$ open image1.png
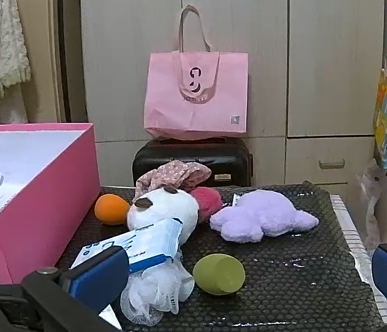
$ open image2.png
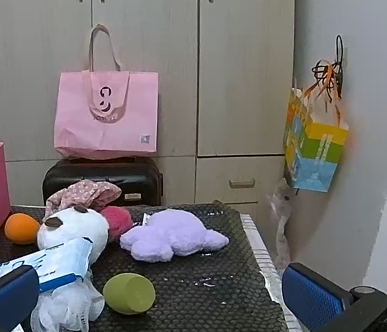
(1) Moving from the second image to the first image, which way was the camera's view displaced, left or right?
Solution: left
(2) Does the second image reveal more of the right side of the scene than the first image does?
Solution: yes
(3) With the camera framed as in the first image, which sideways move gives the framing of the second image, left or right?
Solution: right
